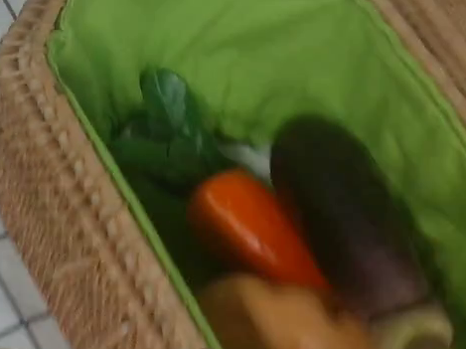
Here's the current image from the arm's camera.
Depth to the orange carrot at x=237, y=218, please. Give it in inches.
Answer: 16.8 inches.
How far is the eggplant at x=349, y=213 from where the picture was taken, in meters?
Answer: 0.398 meters.
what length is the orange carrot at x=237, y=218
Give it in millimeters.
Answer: 72 millimeters.
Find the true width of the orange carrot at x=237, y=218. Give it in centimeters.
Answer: 3.5 centimeters.
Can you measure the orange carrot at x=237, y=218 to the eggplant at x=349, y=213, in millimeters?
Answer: 53 millimeters.
